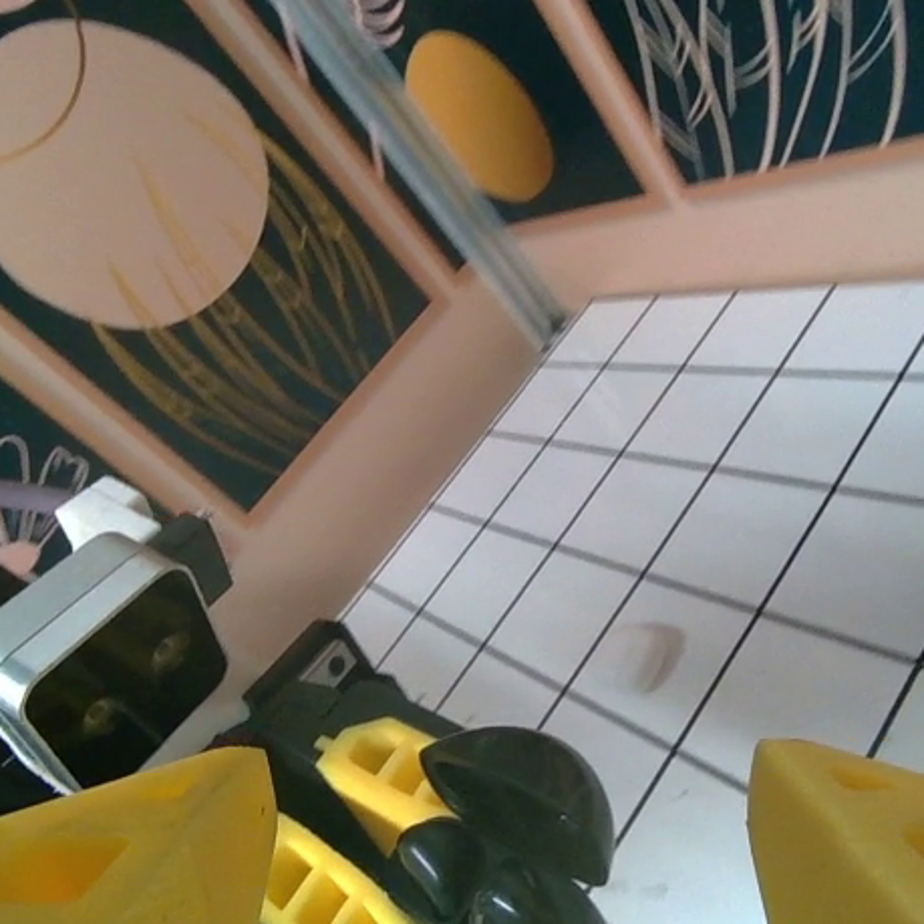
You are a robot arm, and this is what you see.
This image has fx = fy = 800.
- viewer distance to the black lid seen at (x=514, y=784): 144 millimetres
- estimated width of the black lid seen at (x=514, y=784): 23 millimetres
